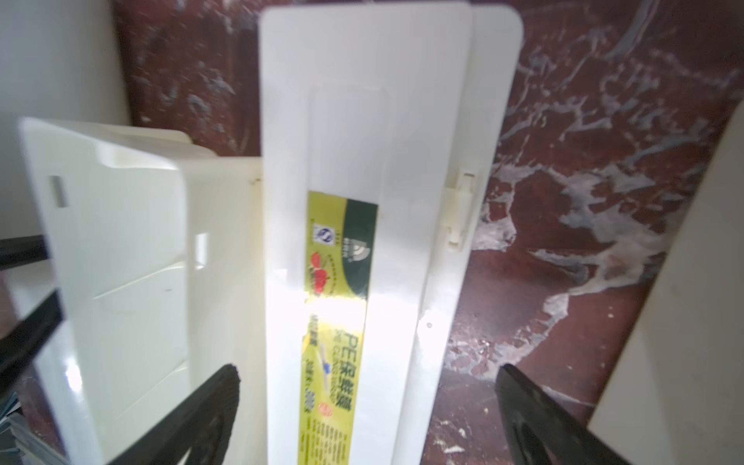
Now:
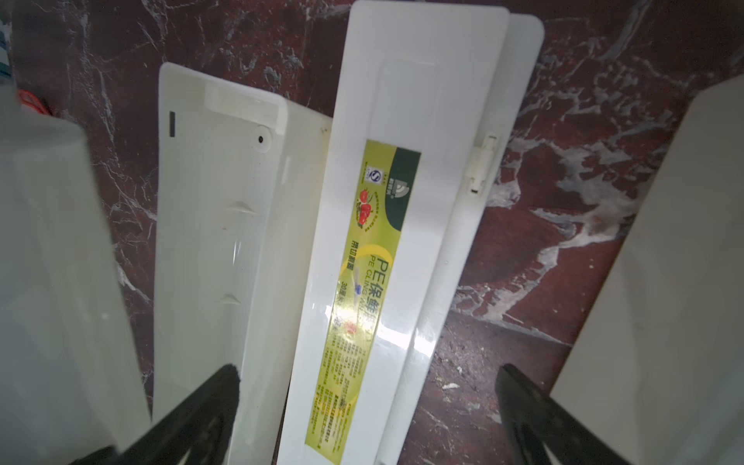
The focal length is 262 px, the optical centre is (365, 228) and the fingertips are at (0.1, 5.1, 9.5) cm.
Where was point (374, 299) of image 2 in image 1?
[347, 379]
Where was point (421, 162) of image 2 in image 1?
[380, 217]
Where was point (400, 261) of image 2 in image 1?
[372, 335]
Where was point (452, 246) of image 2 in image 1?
[434, 306]
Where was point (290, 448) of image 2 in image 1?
out of view
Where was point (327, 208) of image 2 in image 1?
[273, 279]
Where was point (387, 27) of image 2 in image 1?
[315, 41]
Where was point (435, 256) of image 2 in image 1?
[413, 324]
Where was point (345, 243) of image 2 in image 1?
[302, 317]
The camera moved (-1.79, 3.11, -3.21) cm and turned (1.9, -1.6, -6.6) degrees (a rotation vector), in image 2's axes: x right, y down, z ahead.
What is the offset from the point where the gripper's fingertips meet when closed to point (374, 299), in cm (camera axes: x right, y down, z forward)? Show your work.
Same point in image 1: (347, 379)
Lens distortion: small
Corrected for the turn = (347, 379) rotated by (-1.9, 1.6, 6.6) degrees = (336, 388)
Parallax in y = 388 - 299 = 89 px
Pixels from centre = 388 - 228 = 160 px
Depth = (focal length * move down - pixels from centre * move ahead) / parallax = (262 * 3.11 - 160 * (-3.21)) / 89 = (814.82 - (-513.6)) / 89 = 1328.42 / 89 = 14.9 cm
Right of the camera ≈ 0.5 cm
Down from the camera ≈ 3.8 cm
From the fingertips = (right, down, depth) - fingertips = (0.5, 3.8, 14.9) - (0.1, 5.1, 9.5) = (0.4, -1.3, 5.4) cm
If I closed now, would that point be between the fingertips? no
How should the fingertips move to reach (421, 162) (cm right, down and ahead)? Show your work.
Same point in image 1: (380, 217)
Lens distortion: small
Corrected for the turn = (380, 217) rotated by (-1.9, 1.6, 6.6) degrees = (388, 228)
Parallax in y = 228 - 162 = 66 px
Pixels from centre = 228 - 228 = 0 px
Depth = (focal length * move down - pixels from centre * move ahead) / parallax = (262 * 3.11 - 0 * (-3.21)) / 66 = (814.82 - 0) / 66 = 814.82 / 66 = 12.3 cm
Right of the camera ≈ 2.6 cm
Down from the camera ≈ -2.9 cm
From the fingertips = (right, down, depth) - fingertips = (2.6, -2.9, 12.3) - (0.1, 5.1, 9.5) = (2.5, -8.0, 2.8) cm
If I closed now, would that point be between the fingertips? no
